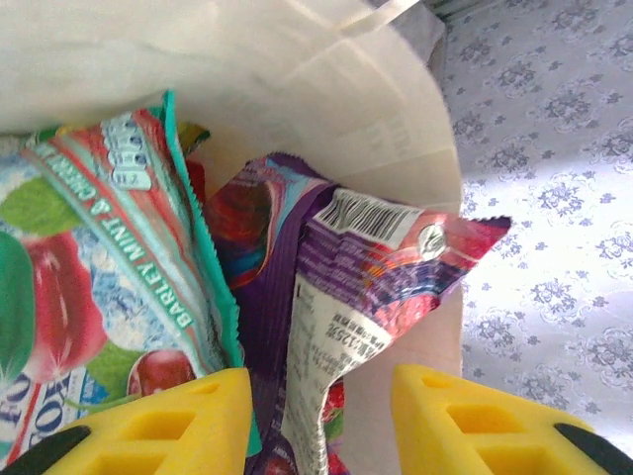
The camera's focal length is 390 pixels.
Q1. Should I advise someone starting from the teal-green packet located at column 89, row 257 to search to the left in the image for the purple snack packet located at column 376, row 287?
A1. No

Q2. If I drag the purple snack packet located at column 376, row 287 straight toward the teal-green packet located at column 89, row 257, which way does it move in the image, left or right?
A2. Left

